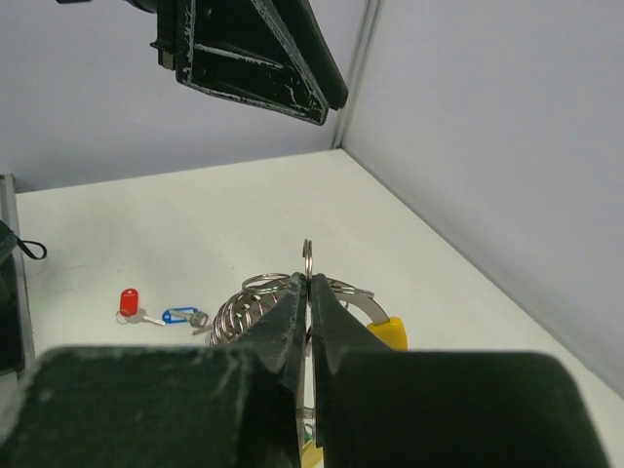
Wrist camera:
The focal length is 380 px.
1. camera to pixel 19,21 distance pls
54.7 cm
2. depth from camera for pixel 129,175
79.0 cm
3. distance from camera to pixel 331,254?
68.0 cm
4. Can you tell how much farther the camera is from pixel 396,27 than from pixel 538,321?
13.7 cm
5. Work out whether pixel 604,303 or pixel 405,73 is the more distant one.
pixel 405,73
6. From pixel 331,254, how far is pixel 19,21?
58.9 cm
